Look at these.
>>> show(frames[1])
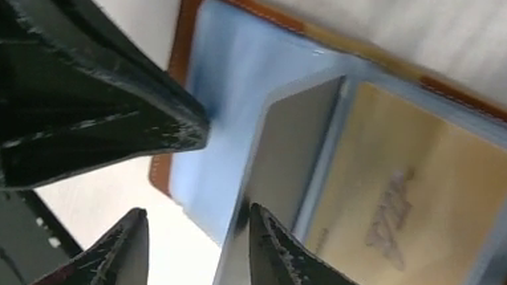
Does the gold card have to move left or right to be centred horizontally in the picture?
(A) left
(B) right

(A)

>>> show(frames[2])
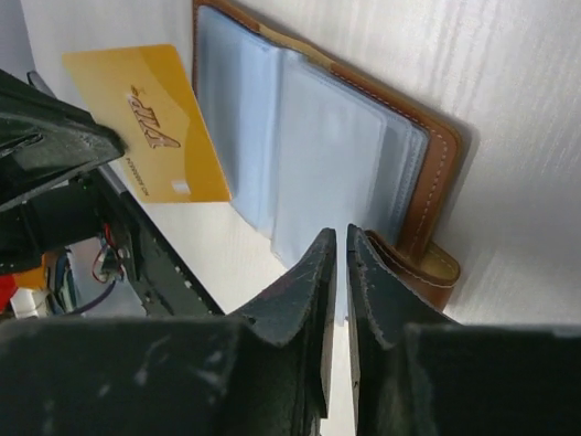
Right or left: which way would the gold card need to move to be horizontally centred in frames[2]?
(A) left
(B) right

(B)

